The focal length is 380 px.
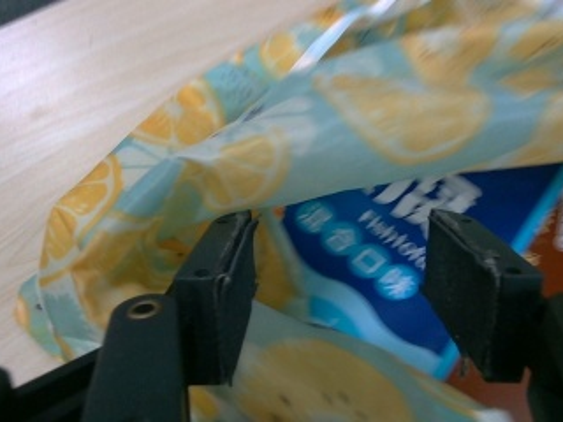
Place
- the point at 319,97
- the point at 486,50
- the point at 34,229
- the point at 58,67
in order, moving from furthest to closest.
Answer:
the point at 58,67
the point at 34,229
the point at 486,50
the point at 319,97

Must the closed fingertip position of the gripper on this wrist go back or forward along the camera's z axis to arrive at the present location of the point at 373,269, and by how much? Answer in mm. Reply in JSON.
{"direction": "forward", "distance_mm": 58}

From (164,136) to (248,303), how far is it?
0.398 feet

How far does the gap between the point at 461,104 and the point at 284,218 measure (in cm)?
9.6

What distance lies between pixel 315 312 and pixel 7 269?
0.552ft

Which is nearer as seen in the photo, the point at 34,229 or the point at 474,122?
the point at 474,122

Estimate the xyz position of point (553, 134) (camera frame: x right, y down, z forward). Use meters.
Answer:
(0.090, -0.025, 0.118)

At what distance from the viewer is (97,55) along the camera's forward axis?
279mm

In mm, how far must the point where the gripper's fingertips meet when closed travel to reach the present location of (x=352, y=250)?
66

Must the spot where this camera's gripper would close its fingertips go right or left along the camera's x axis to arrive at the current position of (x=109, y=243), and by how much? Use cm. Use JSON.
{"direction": "left", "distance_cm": 6.5}

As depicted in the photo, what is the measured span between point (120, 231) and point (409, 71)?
123 mm

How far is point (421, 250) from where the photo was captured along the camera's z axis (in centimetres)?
17.0

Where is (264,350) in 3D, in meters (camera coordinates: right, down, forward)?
(-0.005, 0.040, 0.111)

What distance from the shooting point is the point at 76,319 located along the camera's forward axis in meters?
0.12

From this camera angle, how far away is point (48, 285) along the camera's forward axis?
12.4cm

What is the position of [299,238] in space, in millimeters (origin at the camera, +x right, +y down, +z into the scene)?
(9, 13, 183)

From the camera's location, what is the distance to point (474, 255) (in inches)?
3.00

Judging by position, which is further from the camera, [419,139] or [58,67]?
[58,67]

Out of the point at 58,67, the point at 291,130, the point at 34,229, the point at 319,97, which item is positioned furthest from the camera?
the point at 58,67

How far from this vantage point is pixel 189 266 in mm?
76

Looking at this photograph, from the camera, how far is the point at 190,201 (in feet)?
0.36

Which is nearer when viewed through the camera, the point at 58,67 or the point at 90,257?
the point at 90,257

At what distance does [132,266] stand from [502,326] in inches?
3.92

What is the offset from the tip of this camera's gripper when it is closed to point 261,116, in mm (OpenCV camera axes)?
(-25, -36, 4)

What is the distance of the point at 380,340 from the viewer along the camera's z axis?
0.16 meters

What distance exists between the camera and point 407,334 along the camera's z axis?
0.16m

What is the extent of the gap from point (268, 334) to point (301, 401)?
28 millimetres
